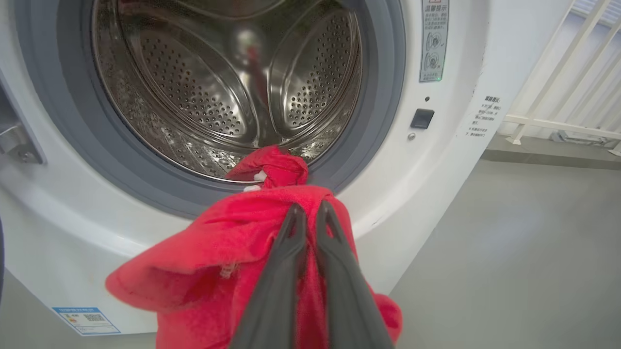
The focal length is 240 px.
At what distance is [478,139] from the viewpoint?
273mm

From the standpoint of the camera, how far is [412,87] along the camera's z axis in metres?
0.239

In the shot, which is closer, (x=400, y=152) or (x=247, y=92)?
(x=400, y=152)

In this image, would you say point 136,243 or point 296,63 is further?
point 296,63

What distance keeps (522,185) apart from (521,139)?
0.419m

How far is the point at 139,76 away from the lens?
48.3cm

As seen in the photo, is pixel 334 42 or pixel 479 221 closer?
pixel 334 42

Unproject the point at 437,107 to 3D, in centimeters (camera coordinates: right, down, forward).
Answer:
(13.9, -8.8, 25.7)

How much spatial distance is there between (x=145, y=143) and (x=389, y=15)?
0.315 metres

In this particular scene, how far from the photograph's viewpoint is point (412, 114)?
0.845 feet

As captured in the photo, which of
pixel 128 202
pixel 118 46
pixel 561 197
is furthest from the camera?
pixel 561 197

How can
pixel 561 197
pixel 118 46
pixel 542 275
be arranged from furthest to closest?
1. pixel 561 197
2. pixel 542 275
3. pixel 118 46

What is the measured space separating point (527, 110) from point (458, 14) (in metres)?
1.573

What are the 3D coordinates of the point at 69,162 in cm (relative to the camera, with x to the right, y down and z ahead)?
(-24.2, -2.5, 22.3)

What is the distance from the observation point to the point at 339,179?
293mm

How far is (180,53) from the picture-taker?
1.581ft

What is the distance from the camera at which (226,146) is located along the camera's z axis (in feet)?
1.975

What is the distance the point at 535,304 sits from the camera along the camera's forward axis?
62.9cm

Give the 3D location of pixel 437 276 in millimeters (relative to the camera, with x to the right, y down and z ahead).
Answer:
(361, 254, 666)

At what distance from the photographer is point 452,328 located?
548mm

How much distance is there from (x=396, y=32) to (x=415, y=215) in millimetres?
237

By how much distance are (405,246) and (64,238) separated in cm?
45.9

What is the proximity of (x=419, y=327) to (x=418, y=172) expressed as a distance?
1.431ft
